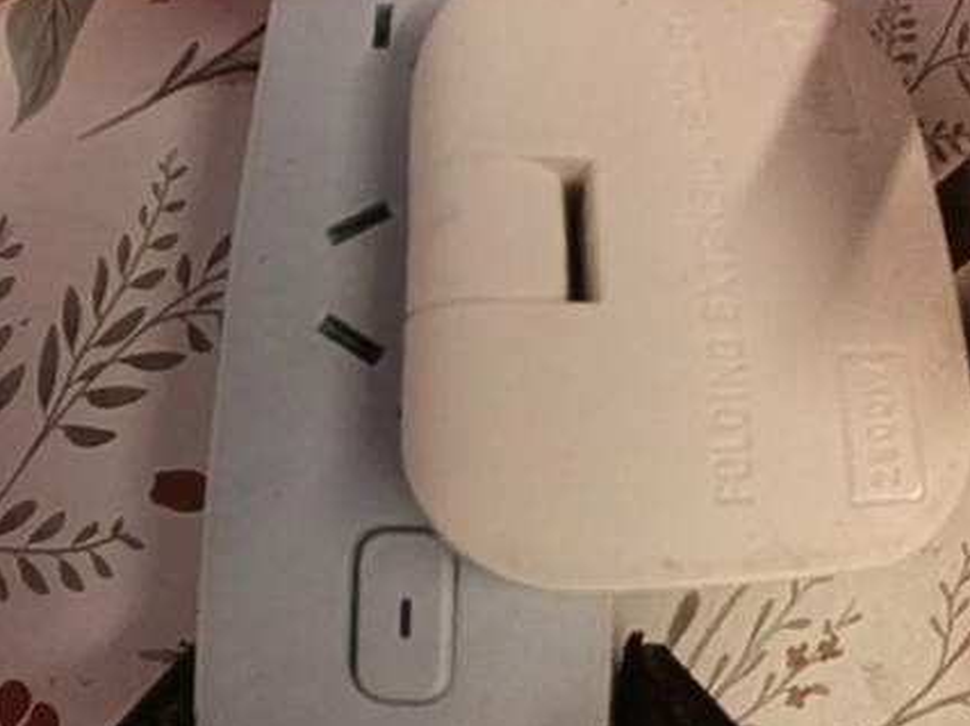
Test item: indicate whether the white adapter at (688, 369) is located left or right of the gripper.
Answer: Right
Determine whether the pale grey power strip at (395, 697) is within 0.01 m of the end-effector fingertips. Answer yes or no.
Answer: No
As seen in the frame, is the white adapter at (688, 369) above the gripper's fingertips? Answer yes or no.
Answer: Yes
